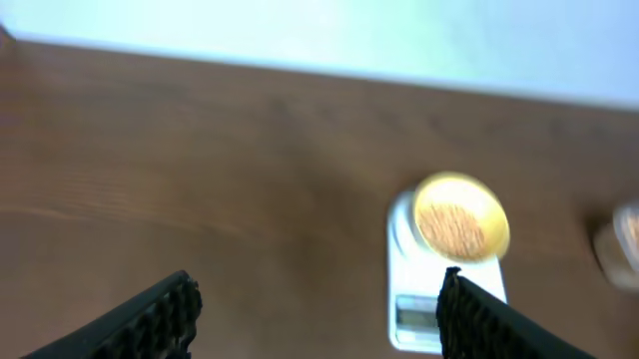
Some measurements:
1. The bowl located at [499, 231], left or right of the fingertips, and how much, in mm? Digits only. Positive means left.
-222
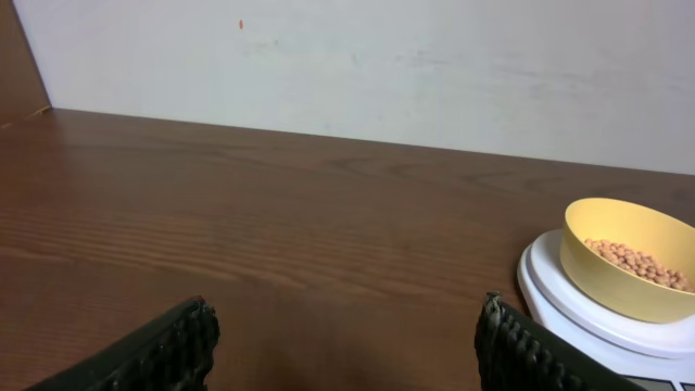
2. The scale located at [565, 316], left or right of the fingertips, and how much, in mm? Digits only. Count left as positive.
-175
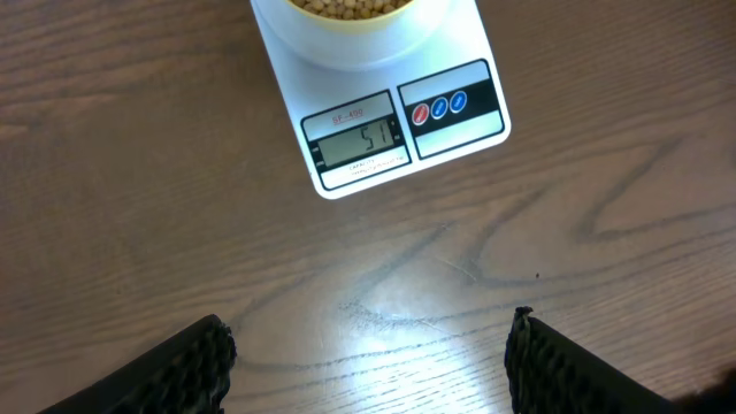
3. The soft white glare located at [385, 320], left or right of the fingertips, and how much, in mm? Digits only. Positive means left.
-11
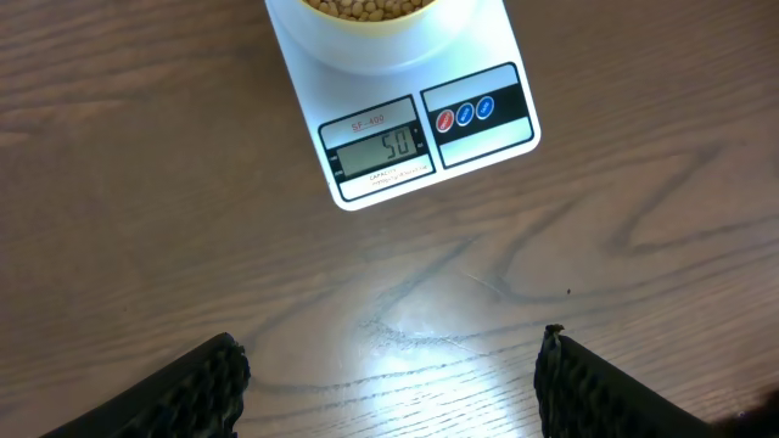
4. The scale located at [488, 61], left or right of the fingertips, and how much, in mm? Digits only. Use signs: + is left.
-65
